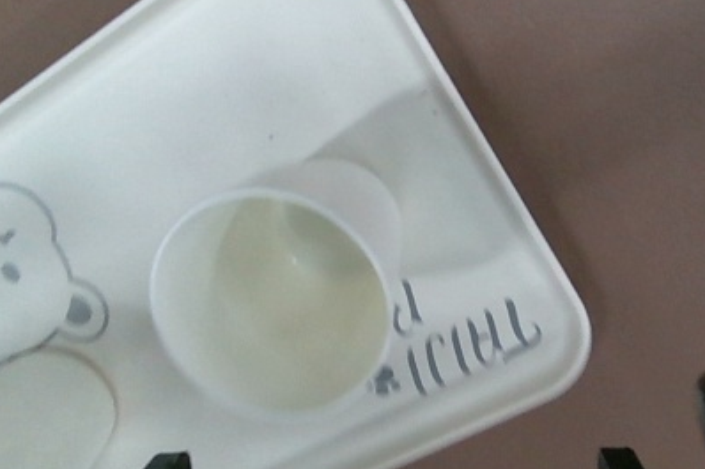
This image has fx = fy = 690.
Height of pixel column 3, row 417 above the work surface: 5.5 cm.
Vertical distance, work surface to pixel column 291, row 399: 7.3 cm.
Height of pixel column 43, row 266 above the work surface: 0.0 cm.
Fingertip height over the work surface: 13.3 cm.
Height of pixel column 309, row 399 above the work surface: 7.3 cm.
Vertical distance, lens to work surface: 26.9 cm.
